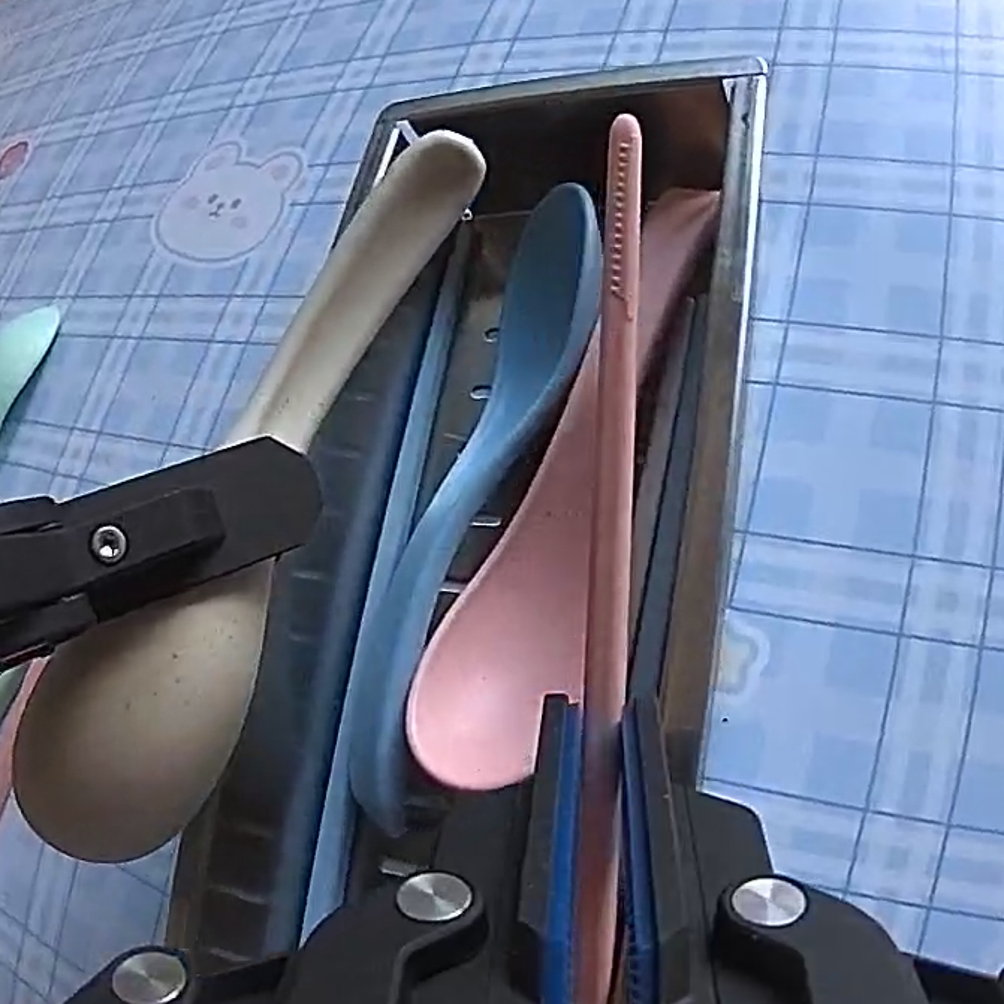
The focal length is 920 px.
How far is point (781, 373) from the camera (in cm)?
19.9
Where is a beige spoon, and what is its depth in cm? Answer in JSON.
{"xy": [130, 727], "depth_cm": 12.6}
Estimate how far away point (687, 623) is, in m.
0.144
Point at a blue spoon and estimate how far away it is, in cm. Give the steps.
Pixel: (554, 282)
Edge pixels: (353, 798), (588, 193)
Apparent size = sqrt((588 - 353)**2 + (798 - 193)**2) = 649 px
Real size ~ 13.9 cm
Depth = focal length * real size / apparent size = 920 * 13.9 / 649 = 19.7 cm
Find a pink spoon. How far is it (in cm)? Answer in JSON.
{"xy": [504, 647], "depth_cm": 17.5}
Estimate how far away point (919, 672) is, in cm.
16.7
